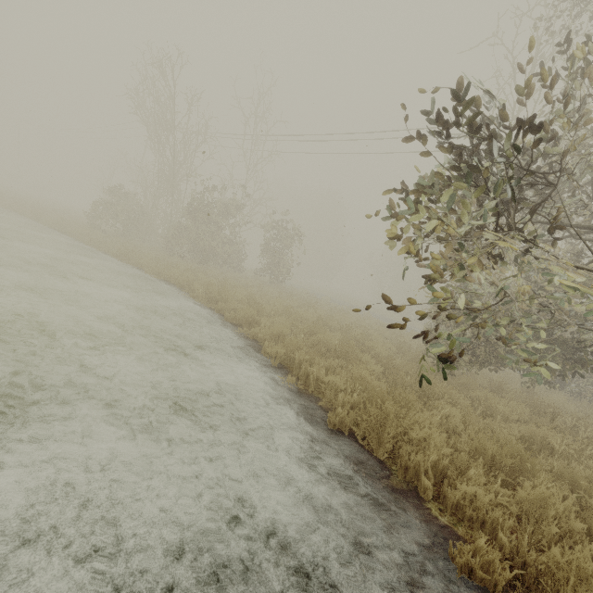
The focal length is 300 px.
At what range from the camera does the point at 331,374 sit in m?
6.09

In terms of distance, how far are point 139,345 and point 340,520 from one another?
4801 millimetres

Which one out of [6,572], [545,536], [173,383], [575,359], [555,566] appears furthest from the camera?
[575,359]

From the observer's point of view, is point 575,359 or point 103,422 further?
point 575,359

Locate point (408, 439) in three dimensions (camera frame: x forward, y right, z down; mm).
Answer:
(4027, 1517, 1944)

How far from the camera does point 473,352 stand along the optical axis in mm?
8961

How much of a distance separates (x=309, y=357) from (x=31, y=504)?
476cm

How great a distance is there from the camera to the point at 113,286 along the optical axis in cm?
957

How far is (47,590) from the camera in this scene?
1.85 meters

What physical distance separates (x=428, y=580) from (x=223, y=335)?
6.07 metres

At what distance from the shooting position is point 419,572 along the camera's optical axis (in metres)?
2.62

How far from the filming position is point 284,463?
141 inches

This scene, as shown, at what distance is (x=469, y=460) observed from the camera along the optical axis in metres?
4.30

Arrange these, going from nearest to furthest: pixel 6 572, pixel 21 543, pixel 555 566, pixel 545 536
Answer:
1. pixel 6 572
2. pixel 21 543
3. pixel 555 566
4. pixel 545 536

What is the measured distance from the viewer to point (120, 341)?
5.86m

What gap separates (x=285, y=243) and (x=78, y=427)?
17202 mm

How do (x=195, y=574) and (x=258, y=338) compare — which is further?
(x=258, y=338)

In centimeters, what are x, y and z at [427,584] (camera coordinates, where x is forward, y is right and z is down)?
(253, 112, 245)

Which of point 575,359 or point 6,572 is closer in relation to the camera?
point 6,572

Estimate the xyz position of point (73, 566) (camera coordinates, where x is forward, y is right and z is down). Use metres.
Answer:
(2.02, -1.52, 1.84)

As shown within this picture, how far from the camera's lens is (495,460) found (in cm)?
409

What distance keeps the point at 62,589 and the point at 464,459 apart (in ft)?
14.0

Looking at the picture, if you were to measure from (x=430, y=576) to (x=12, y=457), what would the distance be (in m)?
3.91
